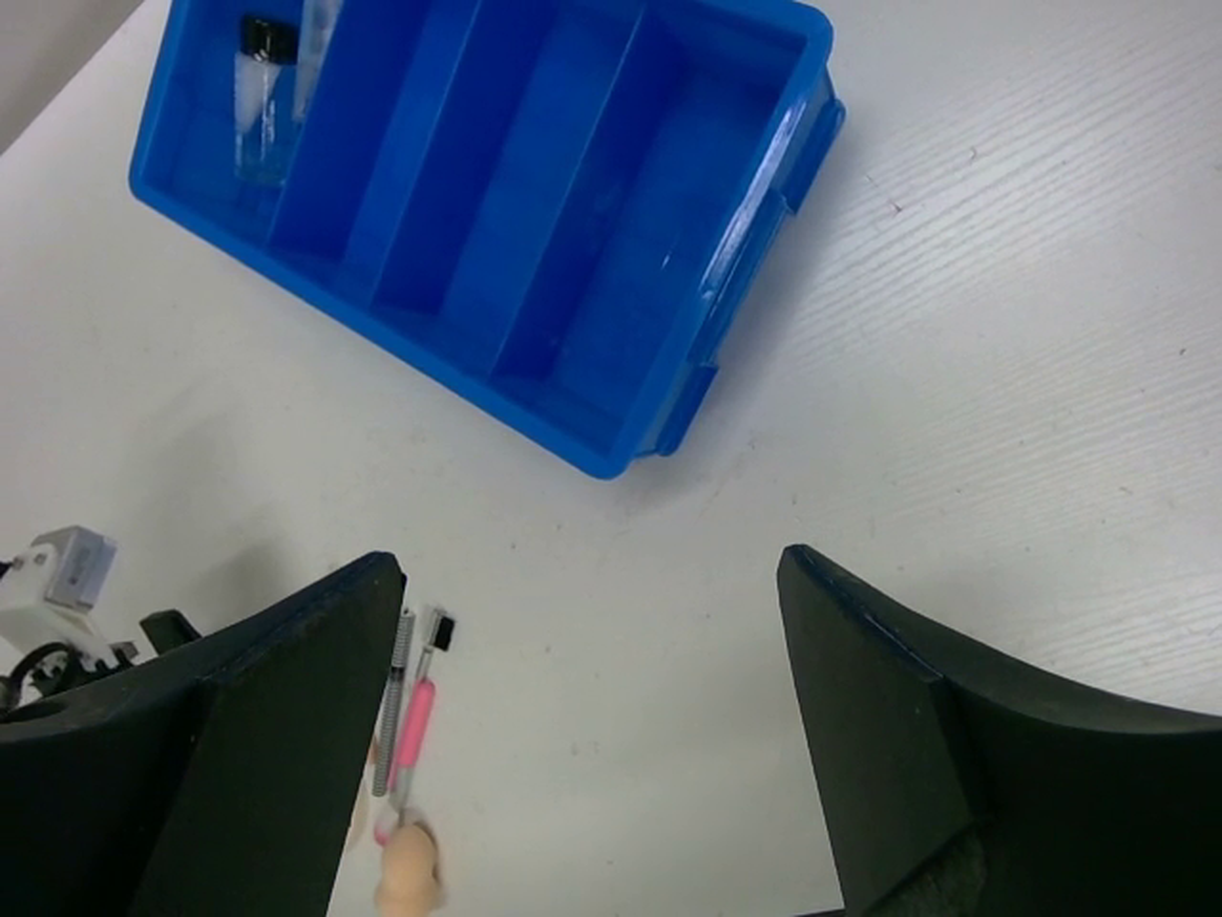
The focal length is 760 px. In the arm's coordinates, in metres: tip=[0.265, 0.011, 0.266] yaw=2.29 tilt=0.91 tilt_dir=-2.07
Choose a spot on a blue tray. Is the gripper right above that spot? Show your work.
Blue tray: pixel (537, 195)
Going straight down, the gripper lands at: (809, 483)
Offset right in the picture ~ -0.141 m
Offset up in the picture ~ 0.155 m
Picture right, in the arm's axes = (cos(yaw), sin(yaw)) = (cos(2.29), sin(2.29)) = (-0.659, 0.752)
Picture up, in the arm's axes = (-sin(yaw), cos(yaw)) = (-0.752, -0.659)
Move = offset right * picture right + offset up * picture up = -0.141 * (-0.659, 0.752) + 0.155 * (-0.752, -0.659) = (-0.024, -0.208) m
New position = tip + move = (0.265, 0.011) + (-0.024, -0.208) = (0.241, -0.197) m
Length of the move = sqrt((-0.024)**2 + (-0.208)**2) = 0.209 m
Lined up (within 0.02 m)? 0.209 >= 0.02, so no
